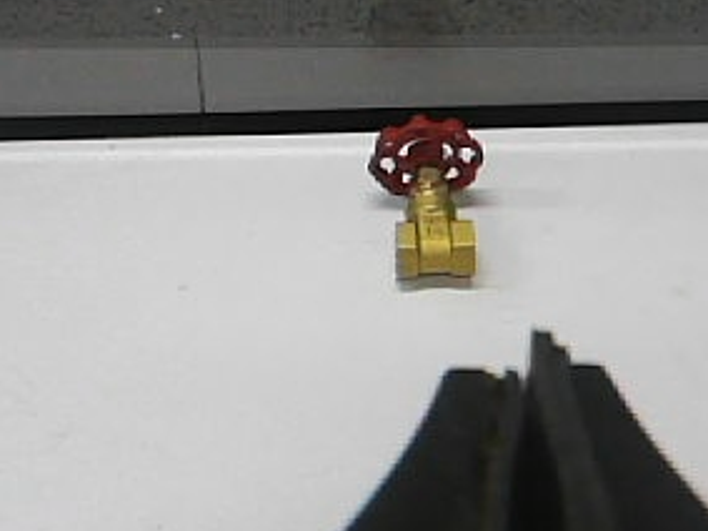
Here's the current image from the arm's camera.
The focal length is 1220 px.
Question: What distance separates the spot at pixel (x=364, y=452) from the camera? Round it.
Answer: 46 cm.

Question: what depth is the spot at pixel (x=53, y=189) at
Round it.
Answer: 59 cm.

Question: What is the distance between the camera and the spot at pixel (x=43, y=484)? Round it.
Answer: 46 cm.

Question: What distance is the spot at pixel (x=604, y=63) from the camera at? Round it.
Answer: 60 cm.

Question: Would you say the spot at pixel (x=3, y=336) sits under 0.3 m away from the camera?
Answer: No.

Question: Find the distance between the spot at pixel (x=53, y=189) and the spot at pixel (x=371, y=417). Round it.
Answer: 21 cm.

